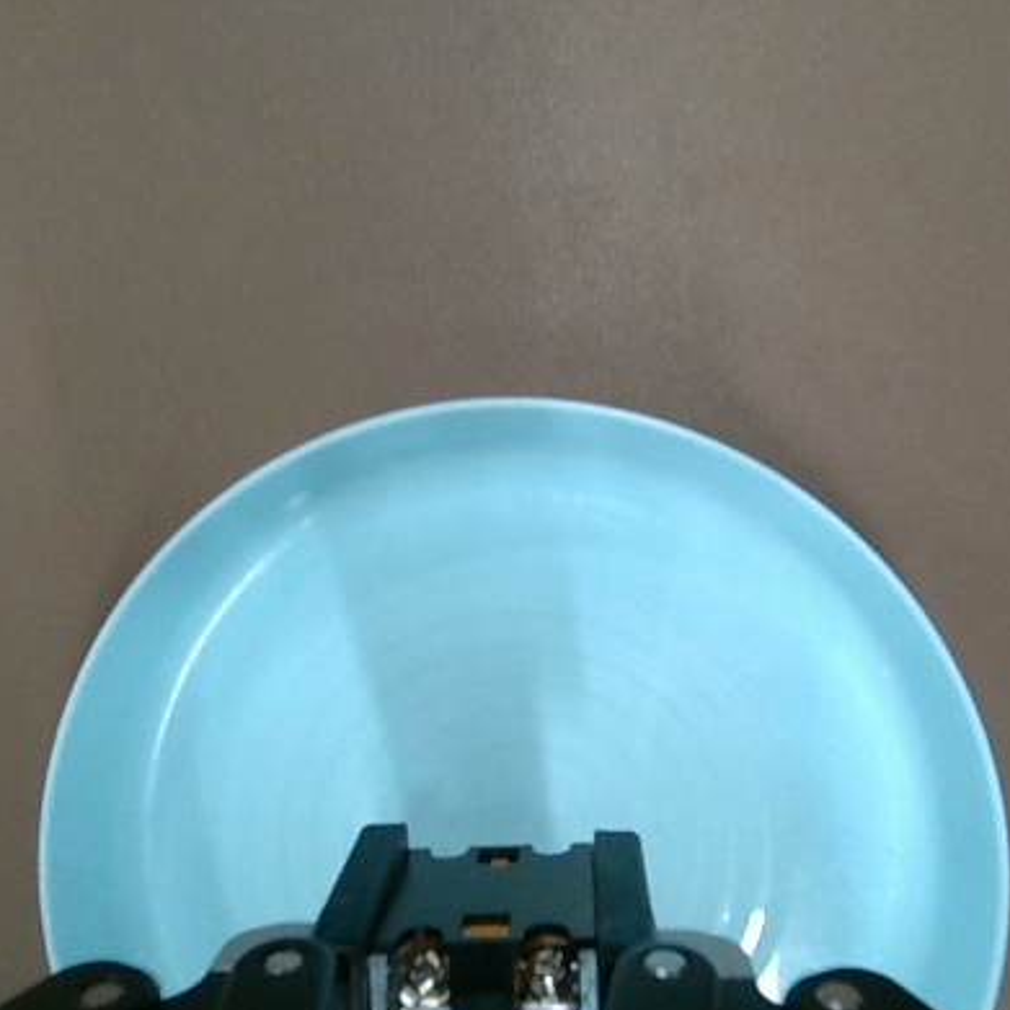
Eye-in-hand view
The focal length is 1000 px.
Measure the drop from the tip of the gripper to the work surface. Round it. Approximately 4 cm.
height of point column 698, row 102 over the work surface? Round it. Approximately 0 cm.
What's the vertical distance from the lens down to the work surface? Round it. Approximately 20 cm.
